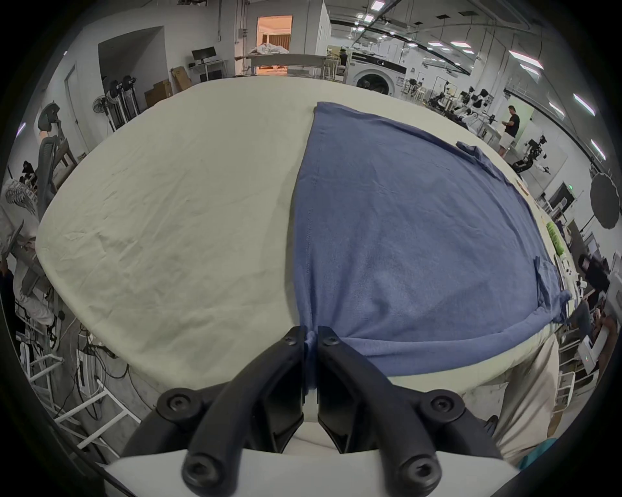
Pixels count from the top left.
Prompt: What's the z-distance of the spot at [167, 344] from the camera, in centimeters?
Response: Approx. 10.8 cm.

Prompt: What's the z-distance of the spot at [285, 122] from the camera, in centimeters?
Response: Approx. 28.0 cm.

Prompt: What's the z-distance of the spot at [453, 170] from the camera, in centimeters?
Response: Approx. 27.7 cm.

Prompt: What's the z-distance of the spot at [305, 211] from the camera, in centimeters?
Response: Approx. 17.6 cm.

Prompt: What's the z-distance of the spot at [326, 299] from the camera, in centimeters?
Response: Approx. 14.8 cm.

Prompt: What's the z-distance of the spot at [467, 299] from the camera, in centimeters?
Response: Approx. 16.1 cm.

